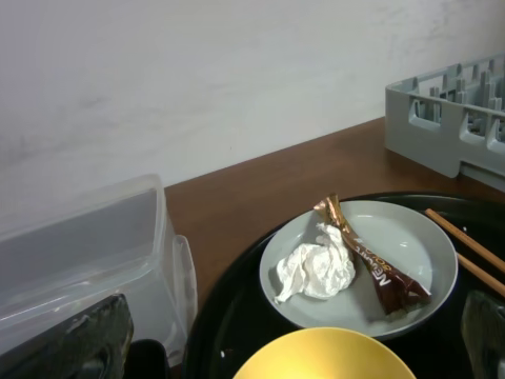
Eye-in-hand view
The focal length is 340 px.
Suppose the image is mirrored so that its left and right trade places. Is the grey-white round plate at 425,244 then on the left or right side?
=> left
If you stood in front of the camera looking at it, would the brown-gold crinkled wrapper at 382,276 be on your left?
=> yes
